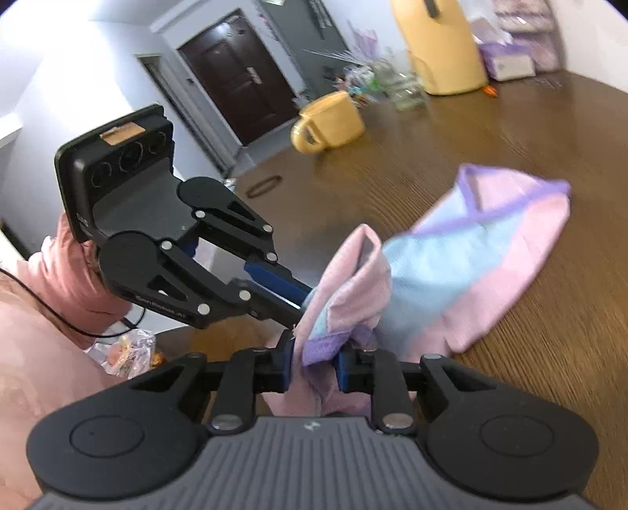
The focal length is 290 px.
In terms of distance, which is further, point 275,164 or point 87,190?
point 275,164

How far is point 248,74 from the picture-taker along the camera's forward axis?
3343 mm

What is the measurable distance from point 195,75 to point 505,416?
4.428 metres

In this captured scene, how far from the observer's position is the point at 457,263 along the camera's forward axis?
203 mm

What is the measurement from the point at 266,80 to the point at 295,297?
13.775 ft

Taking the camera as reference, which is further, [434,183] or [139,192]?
[434,183]

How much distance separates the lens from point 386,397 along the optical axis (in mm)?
68

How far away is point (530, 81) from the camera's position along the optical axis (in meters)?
0.353

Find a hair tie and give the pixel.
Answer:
(265,184)

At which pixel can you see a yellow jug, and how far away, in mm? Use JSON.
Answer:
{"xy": [439, 47], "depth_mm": 377}

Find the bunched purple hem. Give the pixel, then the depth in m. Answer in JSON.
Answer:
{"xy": [322, 346], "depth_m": 0.120}

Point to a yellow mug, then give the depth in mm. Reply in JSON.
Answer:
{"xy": [329, 122], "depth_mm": 460}

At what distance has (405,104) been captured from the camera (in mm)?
470

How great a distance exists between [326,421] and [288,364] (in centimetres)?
4.5

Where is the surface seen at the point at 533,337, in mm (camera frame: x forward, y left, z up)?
(137, -134, -45)

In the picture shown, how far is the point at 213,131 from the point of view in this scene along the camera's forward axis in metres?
3.236

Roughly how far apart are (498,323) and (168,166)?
27.6cm

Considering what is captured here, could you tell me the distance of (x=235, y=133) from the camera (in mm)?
3816

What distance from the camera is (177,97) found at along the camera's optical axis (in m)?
2.735

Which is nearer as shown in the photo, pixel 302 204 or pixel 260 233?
pixel 260 233

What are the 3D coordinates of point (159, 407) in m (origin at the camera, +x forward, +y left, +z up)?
(0.056, 0.037, -0.034)
